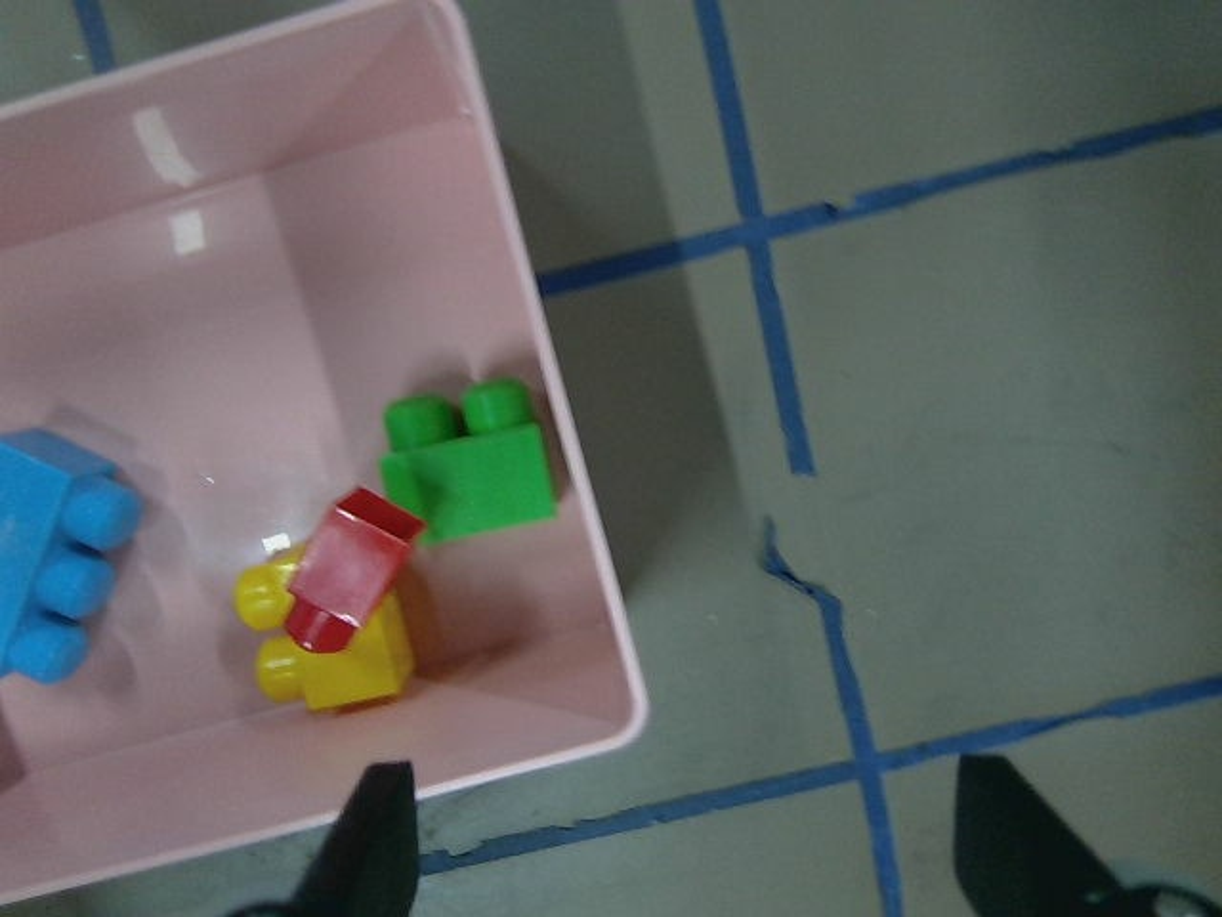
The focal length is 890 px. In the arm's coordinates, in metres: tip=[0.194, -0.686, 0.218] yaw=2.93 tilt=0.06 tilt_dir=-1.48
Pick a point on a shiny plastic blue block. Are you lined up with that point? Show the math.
Shiny plastic blue block: at (65, 511)
Spot straight below the gripper: (653, 564)
Offset right in the picture ~ -0.230 m
Offset up in the picture ~ 0.033 m
Picture right, in the arm's axes = (cos(yaw), sin(yaw)) = (cos(2.93), sin(2.93)) = (-0.978, 0.210)
Picture up, in the arm's axes = (-sin(yaw), cos(yaw)) = (-0.210, -0.978)
Move = offset right * picture right + offset up * picture up = -0.230 * (-0.978, 0.210) + 0.033 * (-0.210, -0.978) = (0.218, -0.081) m
Target = tip + move = (0.194, -0.686) + (0.218, -0.081) = (0.412, -0.767) m
Distance to move = sqrt(0.218**2 + (-0.081)**2) = 0.233 m
Lined up (within 0.02 m)? 0.233 >= 0.02, so no
